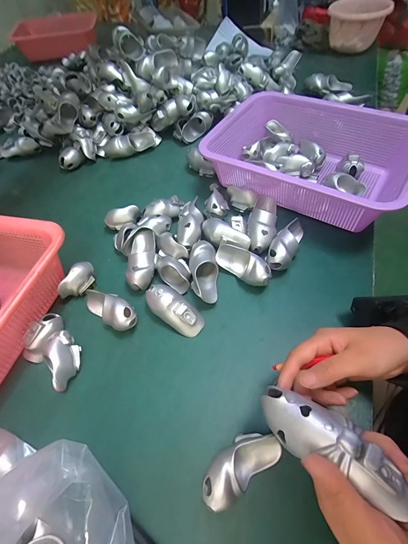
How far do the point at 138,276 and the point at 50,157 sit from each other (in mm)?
397

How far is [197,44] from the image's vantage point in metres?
0.563

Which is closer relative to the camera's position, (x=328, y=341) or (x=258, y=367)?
(x=328, y=341)

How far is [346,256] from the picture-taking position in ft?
1.273

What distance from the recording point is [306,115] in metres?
0.494

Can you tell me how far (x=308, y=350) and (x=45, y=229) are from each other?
0.329 m

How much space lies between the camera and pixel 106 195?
1.618ft

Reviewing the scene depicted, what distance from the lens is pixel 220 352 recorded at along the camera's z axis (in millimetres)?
321

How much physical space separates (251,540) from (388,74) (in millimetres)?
2241

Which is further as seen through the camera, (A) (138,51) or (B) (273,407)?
(A) (138,51)

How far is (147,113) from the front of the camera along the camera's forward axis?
535 millimetres

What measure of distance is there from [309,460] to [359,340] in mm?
107

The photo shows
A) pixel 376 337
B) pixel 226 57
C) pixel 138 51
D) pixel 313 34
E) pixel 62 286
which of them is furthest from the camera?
pixel 313 34

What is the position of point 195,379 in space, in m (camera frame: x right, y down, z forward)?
(-0.009, 0.120, 0.305)

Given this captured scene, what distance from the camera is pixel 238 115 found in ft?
1.632

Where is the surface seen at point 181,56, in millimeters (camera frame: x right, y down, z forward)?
(-45, -428, 543)

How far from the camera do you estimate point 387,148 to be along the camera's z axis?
1.476 feet

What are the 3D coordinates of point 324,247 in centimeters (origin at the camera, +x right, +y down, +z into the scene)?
(17.4, -3.5, 39.6)

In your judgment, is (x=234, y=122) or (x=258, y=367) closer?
(x=258, y=367)

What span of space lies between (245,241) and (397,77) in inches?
79.73

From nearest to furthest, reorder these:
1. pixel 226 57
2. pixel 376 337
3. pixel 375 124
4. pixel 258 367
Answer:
pixel 376 337 < pixel 258 367 < pixel 375 124 < pixel 226 57

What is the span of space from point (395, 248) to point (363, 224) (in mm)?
1100

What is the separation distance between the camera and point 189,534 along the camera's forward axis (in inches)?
9.39
